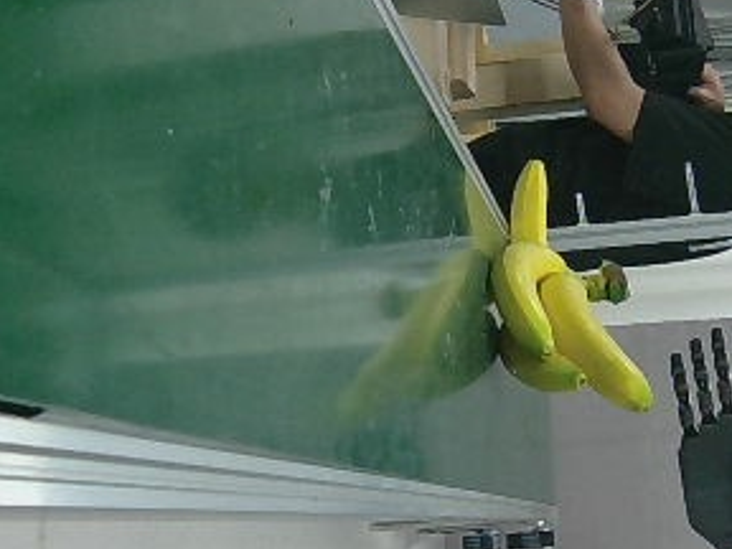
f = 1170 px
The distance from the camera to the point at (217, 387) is 35.8 centimetres.
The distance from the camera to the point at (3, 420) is 24.0 centimetres.
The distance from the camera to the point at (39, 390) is 25.3 centimetres.
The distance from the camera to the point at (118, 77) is 30.6 centimetres.
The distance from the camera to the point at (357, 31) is 59.2 centimetres.
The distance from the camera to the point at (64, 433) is 26.4 centimetres.
